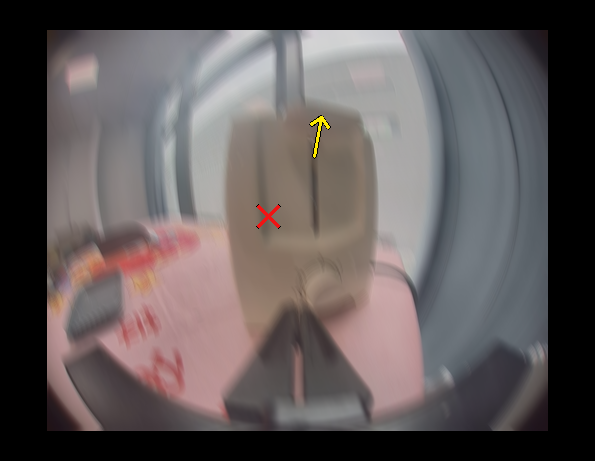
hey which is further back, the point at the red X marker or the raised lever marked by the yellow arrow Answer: The point at the red X marker is farther.
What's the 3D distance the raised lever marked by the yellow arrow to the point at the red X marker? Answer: ~6.2cm
